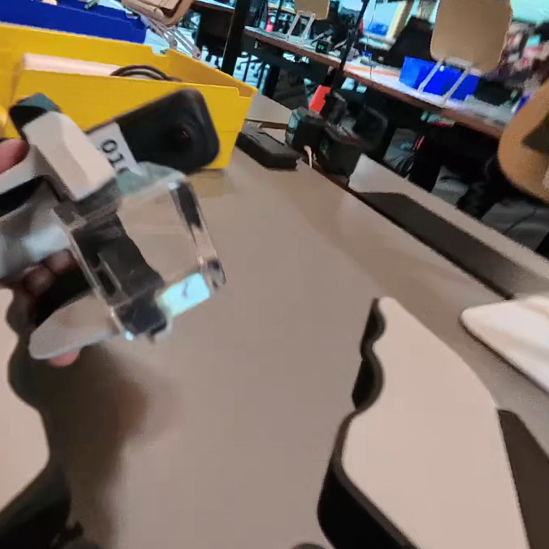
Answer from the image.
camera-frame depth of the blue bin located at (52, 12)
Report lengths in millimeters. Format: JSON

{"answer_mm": 716}

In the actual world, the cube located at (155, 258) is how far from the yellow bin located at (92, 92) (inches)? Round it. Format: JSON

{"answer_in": 14}

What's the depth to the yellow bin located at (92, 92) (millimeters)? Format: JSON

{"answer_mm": 421}

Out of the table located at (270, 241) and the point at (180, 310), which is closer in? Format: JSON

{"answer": "point at (180, 310)"}

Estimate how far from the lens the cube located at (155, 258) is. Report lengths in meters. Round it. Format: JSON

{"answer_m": 0.13}

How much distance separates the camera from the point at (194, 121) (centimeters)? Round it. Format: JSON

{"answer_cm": 25}

